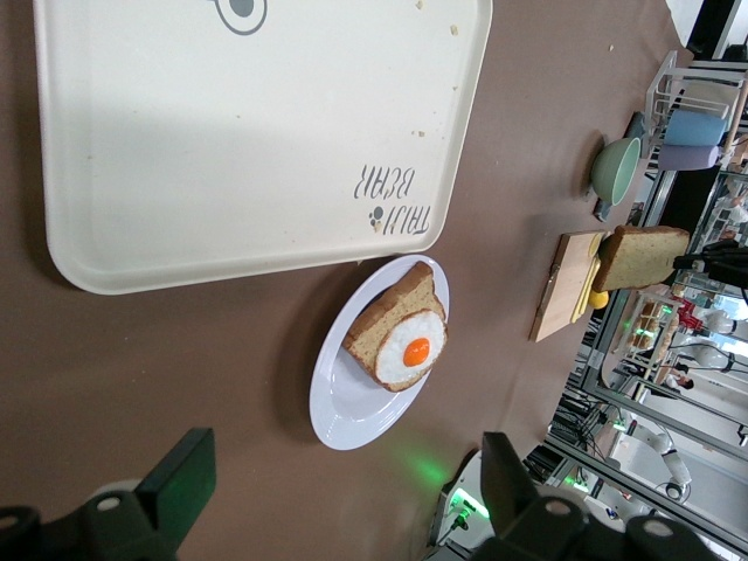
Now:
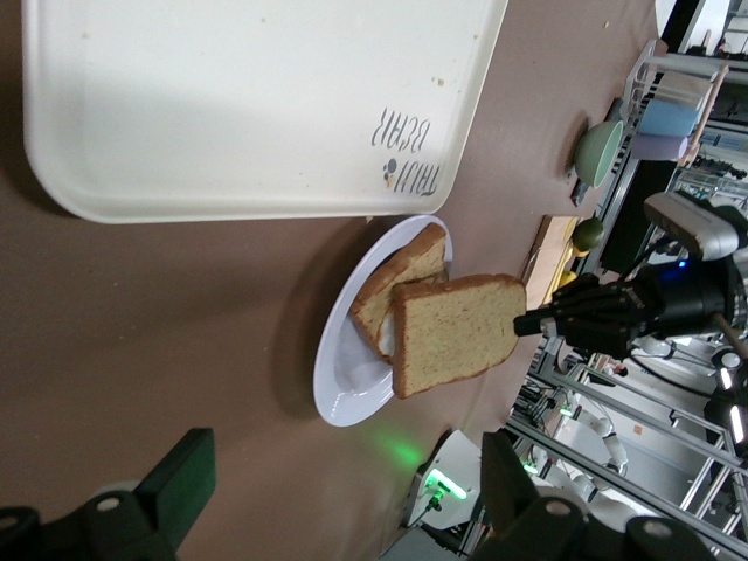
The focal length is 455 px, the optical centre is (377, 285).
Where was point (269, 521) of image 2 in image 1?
[283, 537]
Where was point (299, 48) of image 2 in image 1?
[274, 131]
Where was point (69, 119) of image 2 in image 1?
[81, 220]
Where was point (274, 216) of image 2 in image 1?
[261, 272]
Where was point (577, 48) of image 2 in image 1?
[578, 75]
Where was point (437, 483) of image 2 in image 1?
[463, 502]
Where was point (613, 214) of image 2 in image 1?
[653, 222]
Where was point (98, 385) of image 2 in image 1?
[116, 420]
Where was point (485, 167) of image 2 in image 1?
[483, 200]
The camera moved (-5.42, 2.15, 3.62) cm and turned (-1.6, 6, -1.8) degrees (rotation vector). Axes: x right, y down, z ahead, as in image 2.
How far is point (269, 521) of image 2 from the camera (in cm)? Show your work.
Same point in image 1: (283, 537)
Lens distortion: small
Corrected for the turn = (283, 537) rotated by (1.6, -6, 1.8) degrees = (226, 524)
Disparity in x = 226 - 269 = -43 px
Pixels from centre = 226 - 377 = -151 px
Depth = (focal length · move right - pixels from centre · move ahead) / disparity = (455 · (-5.42) - (-151) · 3.62) / (-43) = (-2466.1 - (-546.62)) / (-43) = -1919.48 / (-43) = 44.6 cm
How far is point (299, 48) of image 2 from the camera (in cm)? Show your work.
Same point in image 1: (274, 131)
Lens distortion: small
Corrected for the turn = (274, 131) rotated by (1.6, -6, 1.8) degrees = (227, 108)
Disparity in x = 227 - 299 = -72 px
Pixels from centre = 227 - 377 = -150 px
Depth = (focal length · move right - pixels from centre · move ahead) / disparity = (455 · (-5.42) - (-150) · 3.62) / (-72) = (-2466.1 - (-543)) / (-72) = -1923.1 / (-72) = 26.7 cm
